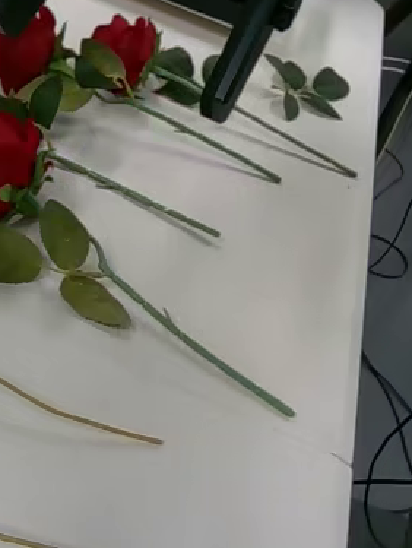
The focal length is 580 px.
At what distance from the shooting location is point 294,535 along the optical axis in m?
0.36

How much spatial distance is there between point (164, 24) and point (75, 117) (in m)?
0.26

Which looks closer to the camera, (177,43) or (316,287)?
(316,287)

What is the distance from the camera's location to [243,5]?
23.2 cm

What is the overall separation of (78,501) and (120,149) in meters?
0.32

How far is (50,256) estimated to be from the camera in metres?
0.40

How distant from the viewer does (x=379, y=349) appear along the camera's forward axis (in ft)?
5.33

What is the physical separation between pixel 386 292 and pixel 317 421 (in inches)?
56.36

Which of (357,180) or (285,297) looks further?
(357,180)

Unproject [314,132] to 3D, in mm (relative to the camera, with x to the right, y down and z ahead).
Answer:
(124, -164, 662)

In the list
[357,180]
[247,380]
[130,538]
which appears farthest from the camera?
[357,180]

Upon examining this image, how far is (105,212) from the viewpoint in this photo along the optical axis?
47.7cm

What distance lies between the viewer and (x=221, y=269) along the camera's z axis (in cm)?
47.9

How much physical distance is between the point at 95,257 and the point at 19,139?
106 mm

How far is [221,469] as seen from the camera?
370mm

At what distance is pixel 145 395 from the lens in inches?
15.14

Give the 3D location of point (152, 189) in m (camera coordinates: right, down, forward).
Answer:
(-0.049, -0.077, 0.514)

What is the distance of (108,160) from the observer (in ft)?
1.70

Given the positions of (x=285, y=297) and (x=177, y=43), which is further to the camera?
(x=177, y=43)

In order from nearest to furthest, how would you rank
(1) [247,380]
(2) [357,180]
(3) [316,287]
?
1. (1) [247,380]
2. (3) [316,287]
3. (2) [357,180]

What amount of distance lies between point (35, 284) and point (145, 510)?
17.2 cm

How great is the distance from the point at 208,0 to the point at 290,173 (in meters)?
0.35

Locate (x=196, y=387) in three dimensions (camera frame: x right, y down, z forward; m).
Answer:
(-0.007, 0.078, 0.401)
